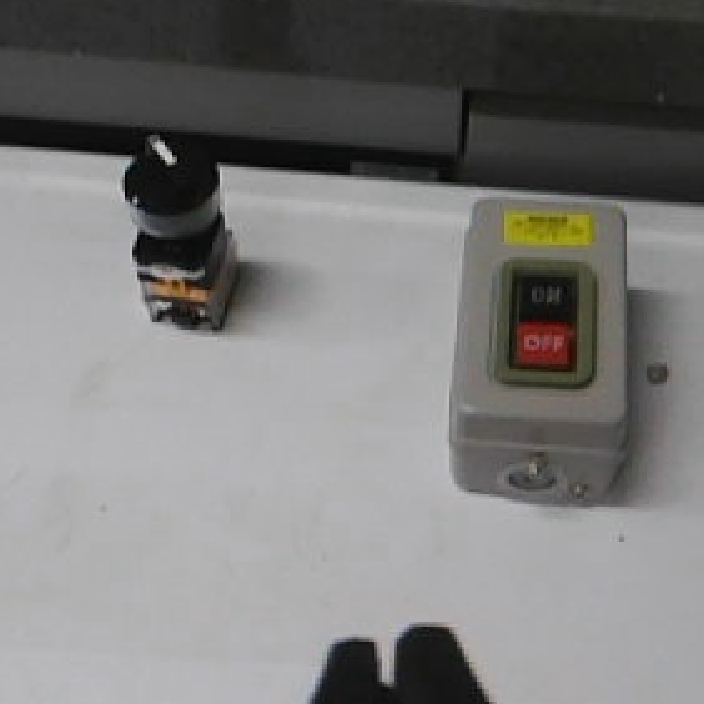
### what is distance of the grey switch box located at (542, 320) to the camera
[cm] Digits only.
41.4

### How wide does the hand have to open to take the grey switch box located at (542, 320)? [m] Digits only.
0.056

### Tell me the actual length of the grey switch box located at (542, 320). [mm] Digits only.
108

